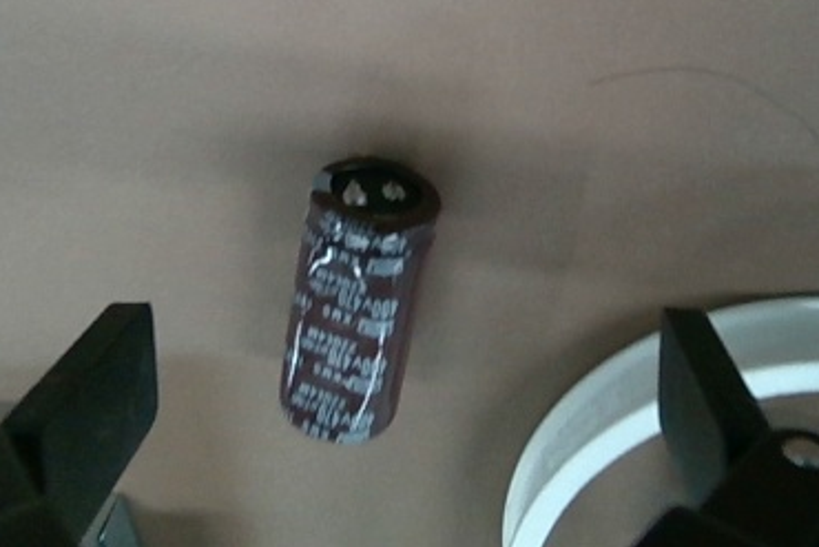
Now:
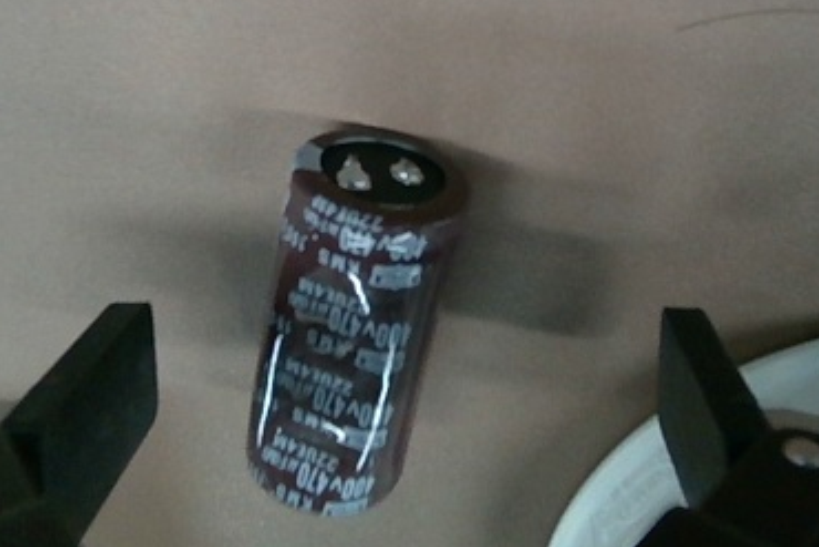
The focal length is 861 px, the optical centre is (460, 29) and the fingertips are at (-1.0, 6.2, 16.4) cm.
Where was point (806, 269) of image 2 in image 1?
[698, 258]
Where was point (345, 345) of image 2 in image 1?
[350, 316]
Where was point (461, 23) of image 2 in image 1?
[432, 80]
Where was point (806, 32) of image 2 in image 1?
[687, 85]
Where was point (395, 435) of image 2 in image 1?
[389, 381]
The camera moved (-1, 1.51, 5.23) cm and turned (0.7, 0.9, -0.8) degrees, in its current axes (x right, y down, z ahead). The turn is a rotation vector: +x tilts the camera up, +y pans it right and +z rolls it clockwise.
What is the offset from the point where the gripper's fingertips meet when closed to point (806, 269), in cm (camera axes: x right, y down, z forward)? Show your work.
Match in image 1: (698, 258)
Lens distortion: small
With the camera's turn undone = (698, 258) rotated by (-0.7, -0.9, 0.8) degrees = (681, 272)
Disparity in x = 681 - 806 = -125 px
Pixels from centre = 681 - 460 = 221 px
Depth = (focal length * move right - pixels from centre * move ahead) / disparity = (861 * (-1) - 221 * 5.23) / (-125) = (-861 - 1155.83) / (-125) = -2016.83 / (-125) = 16.1 cm
Right of the camera = (x - centre x) * depth / focal length = (806 - 460) * 16.1 / 861 = 6.5 cm
Down from the camera = (y - centre y) * depth / focal length = (269 - 29) * 16.1 / 861 = 4.5 cm
Offset = (right, down, depth) - fingertips = (6.5, 4.5, 16.1) - (-1.0, 6.2, 16.4) = (7.5, -1.7, -0.3) cm
Between the fingers? no
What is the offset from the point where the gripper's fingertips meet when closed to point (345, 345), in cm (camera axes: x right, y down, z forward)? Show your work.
Match in image 1: (350, 316)
Lens distortion: small
With the camera's turn undone = (350, 316) rotated by (-0.7, -0.9, 0.8) degrees = (332, 327)
Disparity in y = 327 - 345 = -18 px
Pixels from centre = 327 - 29 = 298 px
Depth = (focal length * move down - pixels from centre * move ahead) / disparity = (861 * 1.51 - 298 * 5.23) / (-18) = (1300.11 - 1558.54) / (-18) = -258.43 / (-18) = 14.4 cm
Right of the camera = (x - centre x) * depth / focal length = (345 - 460) * 14.4 / 861 = -1.9 cm
Down from the camera = (y - centre y) * depth / focal length = (345 - 29) * 14.4 / 861 = 5.3 cm
Offset = (right, down, depth) - fingertips = (-1.9, 5.3, 14.4) - (-1.0, 6.2, 16.4) = (-0.9, -0.9, -2.0) cm
Between the fingers? maybe
